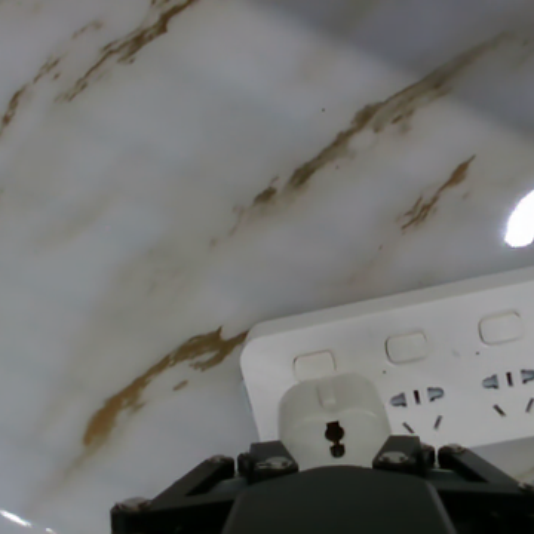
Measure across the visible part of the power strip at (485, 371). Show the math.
Real size ≈ 7.6 cm
Opposite edges: (467, 280), (499, 440)
Size in the image = √((499 − 467)² + (440 − 280)²) = 163 px
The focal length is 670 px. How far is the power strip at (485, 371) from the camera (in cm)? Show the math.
Distance from the camera = focal length × real size ÷ size in the image = 670 × 7.6 ÷ 163 = 31.2 cm
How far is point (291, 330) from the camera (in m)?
0.303
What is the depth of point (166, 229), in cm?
31.5
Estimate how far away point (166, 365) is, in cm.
33.2
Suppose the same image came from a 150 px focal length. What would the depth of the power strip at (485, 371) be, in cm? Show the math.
Distance from the camera = focal length × real size ÷ size in the image = 150 × 7.6 ÷ 163 = 7.0 cm
